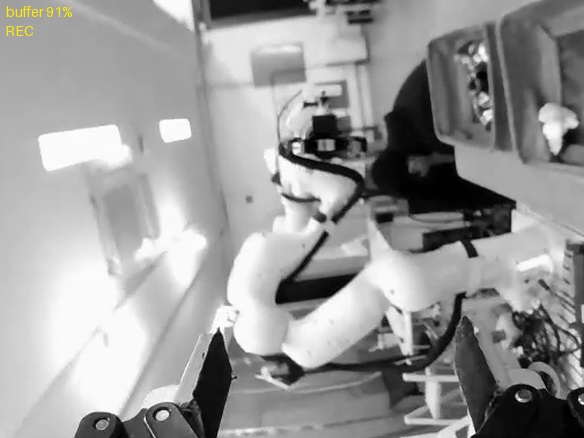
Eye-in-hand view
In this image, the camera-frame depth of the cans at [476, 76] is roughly sixty-nine centimetres.
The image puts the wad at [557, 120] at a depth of forty-seven centimetres.
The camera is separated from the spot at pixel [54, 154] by two hundred thirteen centimetres.
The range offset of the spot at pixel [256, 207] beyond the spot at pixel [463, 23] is four hundred ninety-three centimetres.
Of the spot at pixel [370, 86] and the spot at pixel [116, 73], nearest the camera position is the spot at pixel [116, 73].
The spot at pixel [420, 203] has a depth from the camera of one hundred ninety-six centimetres.
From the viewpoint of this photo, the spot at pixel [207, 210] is five hundred six centimetres away.
